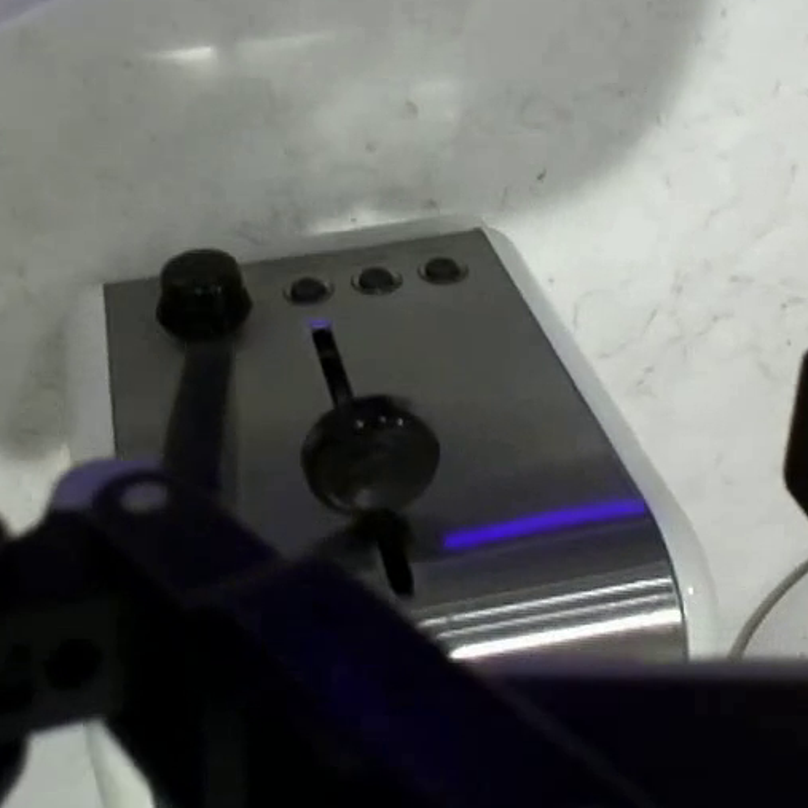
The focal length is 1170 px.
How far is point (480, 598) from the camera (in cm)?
26.8
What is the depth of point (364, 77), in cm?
38.7
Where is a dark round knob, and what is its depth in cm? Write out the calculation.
Pixel: (204, 303)
Edges: (160, 294), (249, 294)
Span in pixels = 249 - 160 = 89 px
Physical span: about 2.7 cm
Depth = focal length * physical span / span in pixels = 1170 * 2.7 / 89 = 35.5 cm
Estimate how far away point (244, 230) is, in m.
0.410
